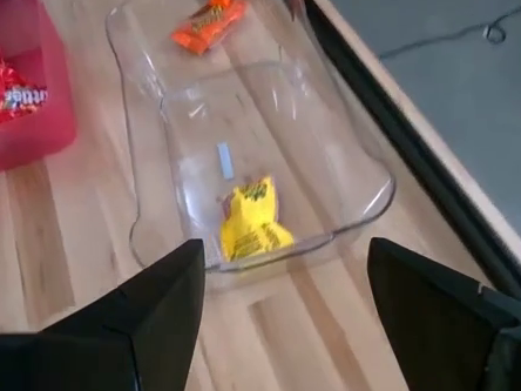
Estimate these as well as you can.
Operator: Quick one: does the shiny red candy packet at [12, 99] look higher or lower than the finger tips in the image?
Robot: higher
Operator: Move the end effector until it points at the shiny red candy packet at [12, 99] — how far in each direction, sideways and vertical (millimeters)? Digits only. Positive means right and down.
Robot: [-267, -5]
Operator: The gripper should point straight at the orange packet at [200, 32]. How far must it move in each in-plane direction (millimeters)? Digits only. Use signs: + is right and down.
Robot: [-76, -71]
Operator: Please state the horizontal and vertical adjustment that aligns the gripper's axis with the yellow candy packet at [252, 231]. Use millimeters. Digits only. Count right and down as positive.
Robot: [-14, 85]
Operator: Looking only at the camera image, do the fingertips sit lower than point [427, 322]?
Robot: no
